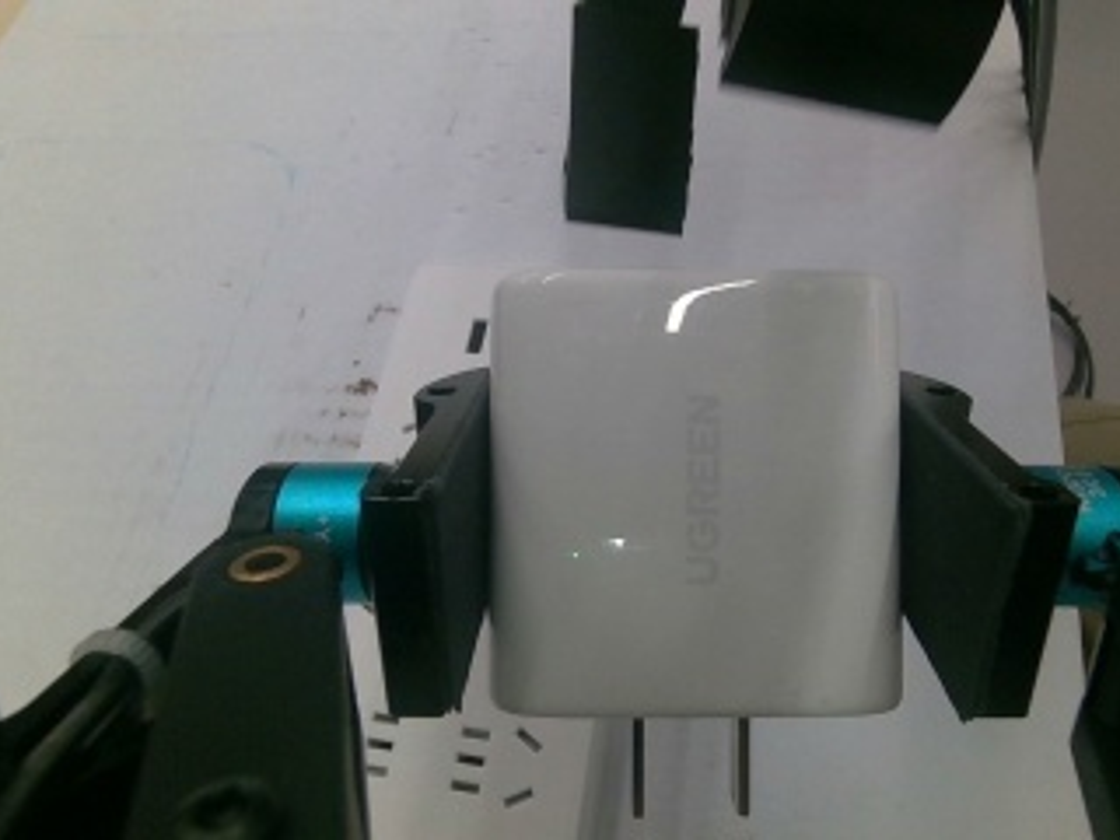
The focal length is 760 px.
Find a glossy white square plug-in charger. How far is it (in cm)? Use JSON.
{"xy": [694, 390], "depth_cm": 7.6}
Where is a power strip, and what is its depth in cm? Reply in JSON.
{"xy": [484, 775], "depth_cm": 19.3}
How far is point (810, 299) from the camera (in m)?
0.077
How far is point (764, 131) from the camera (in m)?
0.310
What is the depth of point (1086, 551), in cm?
6.7
